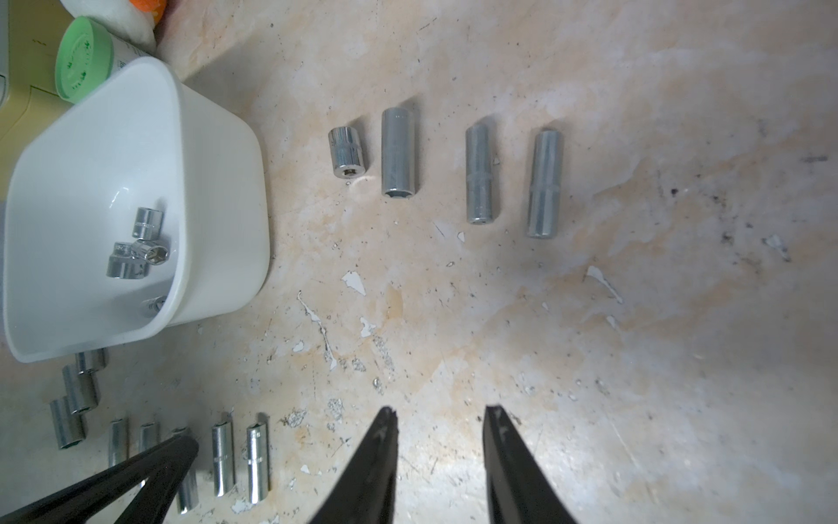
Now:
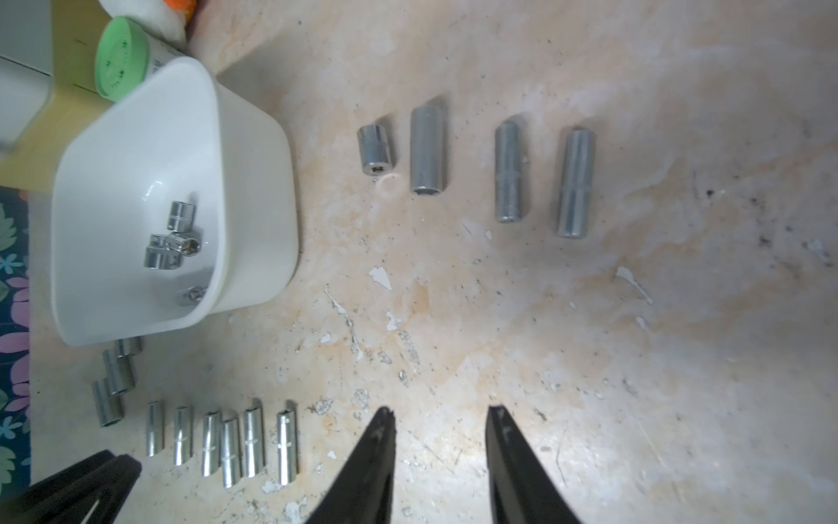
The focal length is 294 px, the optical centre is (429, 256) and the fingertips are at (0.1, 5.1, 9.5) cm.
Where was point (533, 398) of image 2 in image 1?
[507, 401]
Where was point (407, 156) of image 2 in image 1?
[379, 158]
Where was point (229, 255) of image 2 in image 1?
[190, 262]
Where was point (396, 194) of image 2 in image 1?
[369, 197]
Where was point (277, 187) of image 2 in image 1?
[246, 191]
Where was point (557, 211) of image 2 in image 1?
[528, 211]
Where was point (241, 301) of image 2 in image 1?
[206, 310]
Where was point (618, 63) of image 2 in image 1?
[584, 65]
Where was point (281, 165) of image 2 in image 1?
[251, 169]
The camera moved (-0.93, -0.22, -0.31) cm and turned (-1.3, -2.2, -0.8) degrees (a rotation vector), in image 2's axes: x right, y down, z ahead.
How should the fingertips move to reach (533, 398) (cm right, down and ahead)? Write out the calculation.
In image 1: (507, 401)
Lens distortion: small, but non-square pixels can throw off triangulation
Estimated depth ≈ 15.8 cm
Right of the camera ≈ 5.6 cm
Down from the camera ≈ 7.1 cm
From the fingertips = (right, down, depth) - fingertips = (5.6, 7.1, 15.8) - (0.1, 5.1, 9.5) = (5.5, 2.0, 6.3) cm
Between the fingers? no
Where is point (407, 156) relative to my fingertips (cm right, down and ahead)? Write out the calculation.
In image 1: (379, 158)
Lens distortion: small
With the camera's turn undone = (379, 158) rotated by (1.3, 2.2, 0.8) degrees = (392, 150)
Disparity in x = 392 - 407 = -15 px
Pixels from centre = 392 - 429 = -37 px
Depth = (focal length * move right - pixels from centre * move ahead) / disparity = (294 * (-0.93) - (-37) * (-0.31)) / (-15) = (-273.42 - 11.47) / (-15) = -284.89 / (-15) = 19.0 cm
Right of the camera ≈ -1.4 cm
Down from the camera ≈ -6.0 cm
From the fingertips = (right, down, depth) - fingertips = (-1.4, -6.0, 19.0) - (0.1, 5.1, 9.5) = (-1.5, -11.1, 9.5) cm
Between the fingers? no
